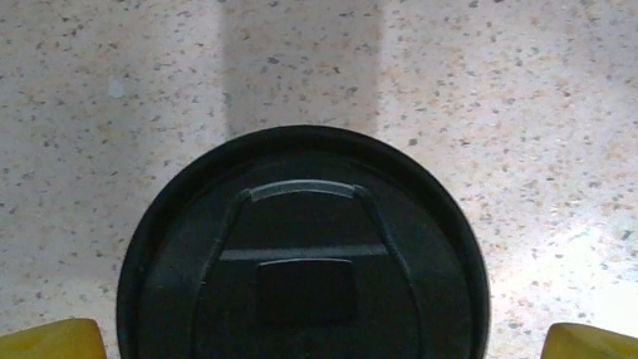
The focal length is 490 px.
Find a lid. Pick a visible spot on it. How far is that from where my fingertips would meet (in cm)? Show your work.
Where the fingertips would meet: pixel (320, 348), depth ≈ 9.3 cm
Lid: pixel (304, 310), depth ≈ 10.1 cm
Forward = object depth - fingertip depth = 10.1 - 9.3 = 0.8 cm
Right of the fingertips ≈ -0.3 cm
Down from the fingertips ≈ -0.5 cm
Distance = √(forward² + right² + down²) = √(0.8² + (-0.3)² + (-0.5)²) = 1.0 cm
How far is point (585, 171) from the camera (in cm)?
22.8
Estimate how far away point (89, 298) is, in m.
0.221
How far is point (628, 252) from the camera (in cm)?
22.8
